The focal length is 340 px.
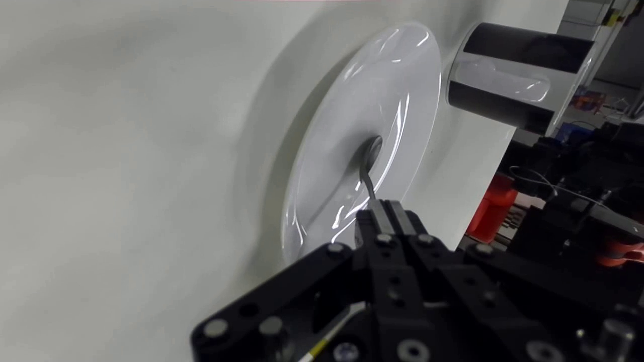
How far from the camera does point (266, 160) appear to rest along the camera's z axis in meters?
0.178

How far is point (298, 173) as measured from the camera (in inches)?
7.53

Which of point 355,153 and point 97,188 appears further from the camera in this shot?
point 355,153

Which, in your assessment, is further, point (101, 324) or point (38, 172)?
point (101, 324)

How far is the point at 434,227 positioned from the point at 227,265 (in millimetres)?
498

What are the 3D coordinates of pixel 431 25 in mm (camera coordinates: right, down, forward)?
(88, -120, 266)

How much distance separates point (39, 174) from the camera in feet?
0.334

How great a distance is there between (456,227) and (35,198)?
0.839m

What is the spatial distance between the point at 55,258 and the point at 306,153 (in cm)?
12.2

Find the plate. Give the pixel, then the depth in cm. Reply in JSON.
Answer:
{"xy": [332, 146], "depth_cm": 21.8}

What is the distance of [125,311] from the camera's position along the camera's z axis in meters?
0.148

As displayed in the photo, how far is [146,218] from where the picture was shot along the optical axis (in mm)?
137

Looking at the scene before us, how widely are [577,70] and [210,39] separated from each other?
11.69 inches

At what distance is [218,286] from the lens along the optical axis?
0.192m

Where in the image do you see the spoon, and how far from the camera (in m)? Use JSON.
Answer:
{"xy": [374, 150], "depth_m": 0.260}

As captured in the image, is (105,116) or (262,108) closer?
(105,116)

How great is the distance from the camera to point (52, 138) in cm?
10.1

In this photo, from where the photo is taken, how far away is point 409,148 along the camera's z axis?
314 millimetres

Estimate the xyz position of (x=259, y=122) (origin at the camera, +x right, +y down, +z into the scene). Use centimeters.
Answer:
(-2.7, -2.7, 16.3)
